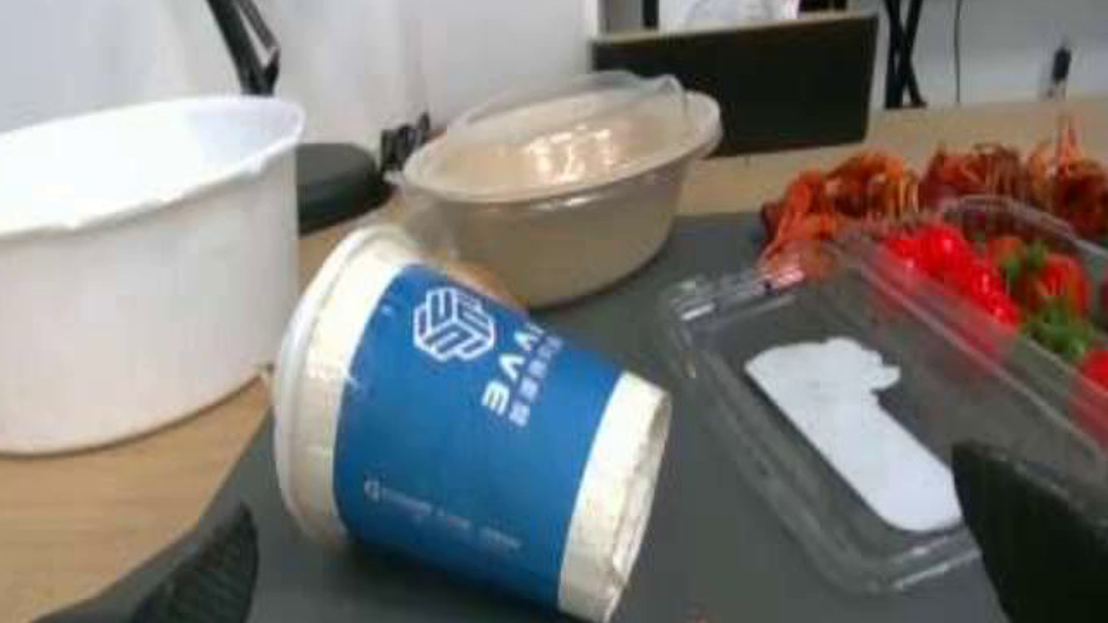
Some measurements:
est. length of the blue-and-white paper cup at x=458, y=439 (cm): 13.1
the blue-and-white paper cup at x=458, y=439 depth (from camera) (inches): 10.5
